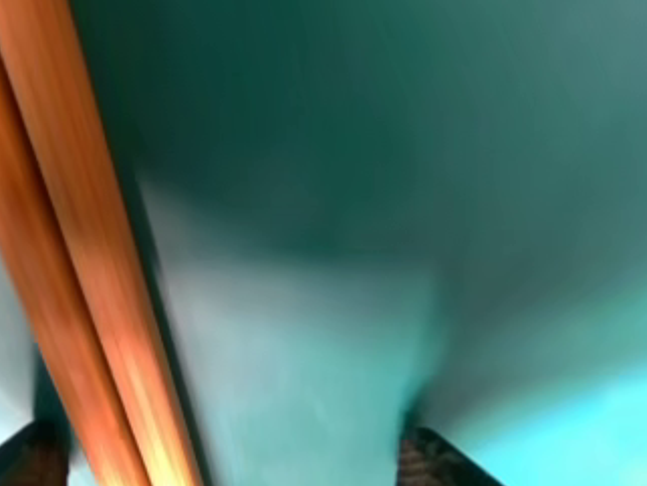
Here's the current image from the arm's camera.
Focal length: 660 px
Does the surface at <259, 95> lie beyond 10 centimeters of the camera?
No
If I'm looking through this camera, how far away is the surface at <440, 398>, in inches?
Around 3.9 inches
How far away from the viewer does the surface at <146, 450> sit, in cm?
Around 9.1 centimeters
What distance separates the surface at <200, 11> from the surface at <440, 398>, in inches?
Around 2.6 inches
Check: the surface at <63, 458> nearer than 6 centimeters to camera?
No
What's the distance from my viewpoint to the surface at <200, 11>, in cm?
Around 6.3 centimeters
